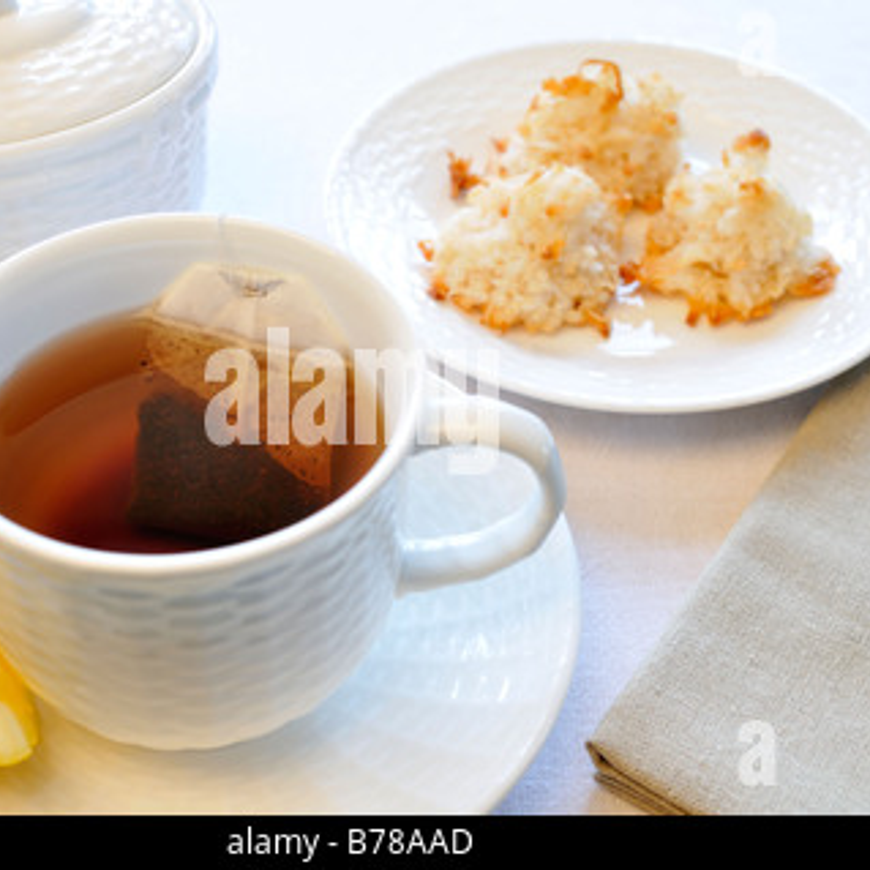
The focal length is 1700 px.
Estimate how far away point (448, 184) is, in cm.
45.4
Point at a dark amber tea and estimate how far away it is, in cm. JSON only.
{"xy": [165, 440], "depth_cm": 32.2}
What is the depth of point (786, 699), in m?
0.31
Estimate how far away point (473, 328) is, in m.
0.40
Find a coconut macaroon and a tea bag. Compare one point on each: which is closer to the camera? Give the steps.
Coconut macaroon: at (735, 241), depth ≈ 40.7 cm
Tea bag: at (238, 405), depth ≈ 32.5 cm
Depths: 32.5 < 40.7
Closer: tea bag
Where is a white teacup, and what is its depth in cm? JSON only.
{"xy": [216, 598], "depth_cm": 26.4}
